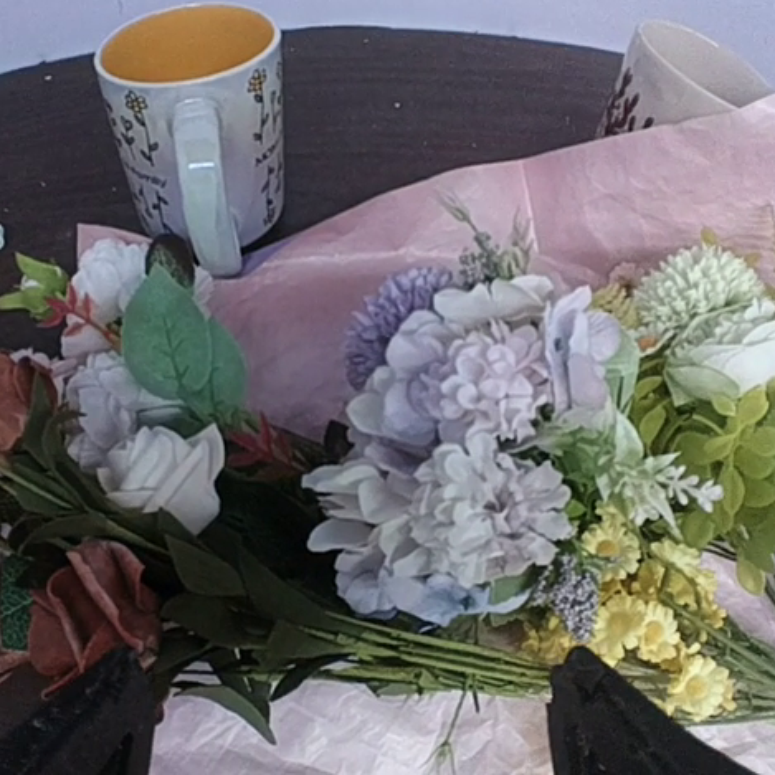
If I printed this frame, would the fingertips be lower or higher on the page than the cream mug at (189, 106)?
lower
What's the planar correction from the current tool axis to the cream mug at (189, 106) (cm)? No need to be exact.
left: 7, up: 11
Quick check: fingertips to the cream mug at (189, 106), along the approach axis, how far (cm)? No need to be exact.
17
